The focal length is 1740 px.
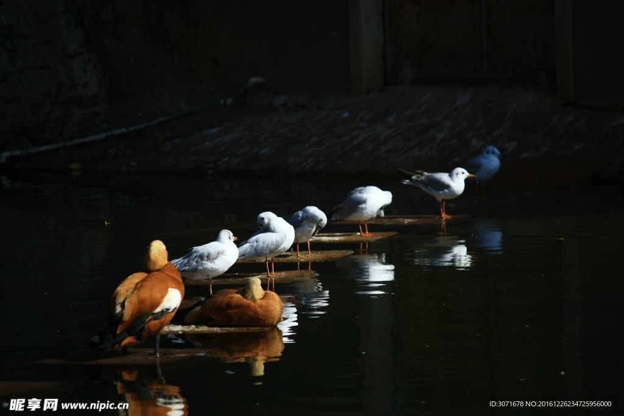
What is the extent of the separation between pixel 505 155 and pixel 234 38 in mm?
14375

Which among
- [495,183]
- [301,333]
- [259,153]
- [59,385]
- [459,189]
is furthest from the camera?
[259,153]

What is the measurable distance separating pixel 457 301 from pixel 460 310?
1.72 feet

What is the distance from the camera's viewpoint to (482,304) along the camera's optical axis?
13.0 metres

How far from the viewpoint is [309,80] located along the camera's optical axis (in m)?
39.9

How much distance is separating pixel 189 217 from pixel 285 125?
14344 mm

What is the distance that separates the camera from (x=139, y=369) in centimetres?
1035

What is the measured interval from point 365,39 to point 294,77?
3.01 m

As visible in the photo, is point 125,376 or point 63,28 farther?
point 63,28

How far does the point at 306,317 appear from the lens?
12.6 m

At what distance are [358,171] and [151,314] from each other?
70.1ft

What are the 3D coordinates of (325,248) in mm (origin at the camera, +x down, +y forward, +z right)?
(449, 19109, 144)

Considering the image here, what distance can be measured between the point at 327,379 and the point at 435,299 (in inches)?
145

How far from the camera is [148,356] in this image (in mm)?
10875

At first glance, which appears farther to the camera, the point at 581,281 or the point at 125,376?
the point at 581,281

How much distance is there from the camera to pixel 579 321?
1181 cm

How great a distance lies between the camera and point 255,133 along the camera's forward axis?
3794 centimetres

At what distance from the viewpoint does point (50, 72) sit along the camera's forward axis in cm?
4122

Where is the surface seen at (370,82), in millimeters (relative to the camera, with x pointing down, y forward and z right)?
(-2785, 38531, 1305)

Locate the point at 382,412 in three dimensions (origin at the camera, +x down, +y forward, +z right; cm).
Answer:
(104, 884, 36)

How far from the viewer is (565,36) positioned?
32.3m

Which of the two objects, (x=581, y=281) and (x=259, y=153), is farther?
(x=259, y=153)

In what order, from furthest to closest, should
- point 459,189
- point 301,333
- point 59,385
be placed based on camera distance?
point 459,189, point 301,333, point 59,385
